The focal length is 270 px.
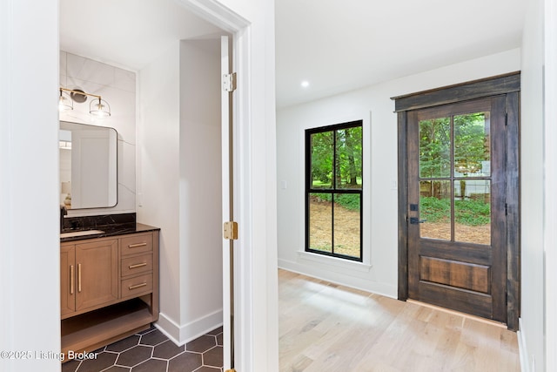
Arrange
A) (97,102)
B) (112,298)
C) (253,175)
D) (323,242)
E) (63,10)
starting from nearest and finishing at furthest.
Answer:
(253,175) → (63,10) → (112,298) → (97,102) → (323,242)

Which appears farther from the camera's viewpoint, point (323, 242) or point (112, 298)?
point (323, 242)

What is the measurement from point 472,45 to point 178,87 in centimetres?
253

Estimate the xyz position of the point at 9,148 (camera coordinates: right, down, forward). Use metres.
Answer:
(-0.65, -0.09, 0.64)

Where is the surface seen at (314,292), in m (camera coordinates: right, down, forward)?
(0.44, 1.28, 3.21)

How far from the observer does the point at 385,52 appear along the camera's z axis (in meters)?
2.41

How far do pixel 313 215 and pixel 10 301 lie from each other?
11.3 feet

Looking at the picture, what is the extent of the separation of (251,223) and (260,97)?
0.63m

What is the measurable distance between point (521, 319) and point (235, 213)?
2.51 m

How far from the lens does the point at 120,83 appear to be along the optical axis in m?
2.66

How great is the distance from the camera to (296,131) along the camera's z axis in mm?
3951

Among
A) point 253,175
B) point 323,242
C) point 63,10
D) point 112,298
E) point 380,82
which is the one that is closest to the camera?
point 253,175

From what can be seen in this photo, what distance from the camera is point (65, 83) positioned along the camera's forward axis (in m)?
2.35

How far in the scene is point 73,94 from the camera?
7.90 feet

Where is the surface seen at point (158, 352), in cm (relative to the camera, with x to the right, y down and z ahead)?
(-91, 127, 202)

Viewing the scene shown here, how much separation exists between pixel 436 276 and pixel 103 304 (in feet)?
10.2

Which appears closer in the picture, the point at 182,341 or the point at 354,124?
the point at 182,341

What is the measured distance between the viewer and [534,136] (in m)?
1.43

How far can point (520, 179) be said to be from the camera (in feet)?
7.38

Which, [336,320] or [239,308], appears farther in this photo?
[336,320]

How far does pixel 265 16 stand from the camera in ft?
4.45

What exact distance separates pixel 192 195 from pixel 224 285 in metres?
1.06

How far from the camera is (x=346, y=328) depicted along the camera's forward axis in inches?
93.9
